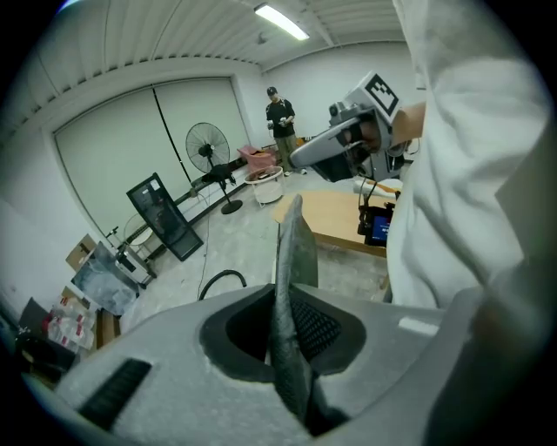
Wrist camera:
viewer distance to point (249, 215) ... 201.8 cm.
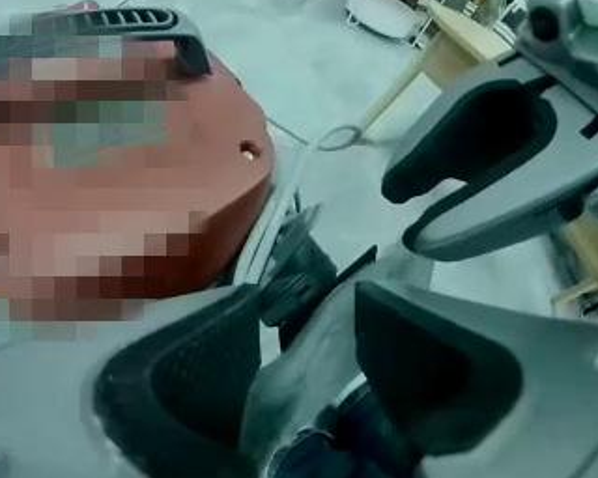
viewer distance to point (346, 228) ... 73.3 cm.
